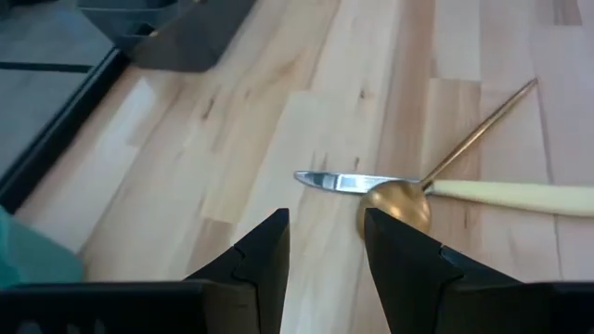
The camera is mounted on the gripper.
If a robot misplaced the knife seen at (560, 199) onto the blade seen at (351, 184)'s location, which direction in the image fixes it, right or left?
Right

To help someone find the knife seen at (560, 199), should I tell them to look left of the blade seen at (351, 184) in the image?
No

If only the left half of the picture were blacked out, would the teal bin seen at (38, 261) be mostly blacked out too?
Yes

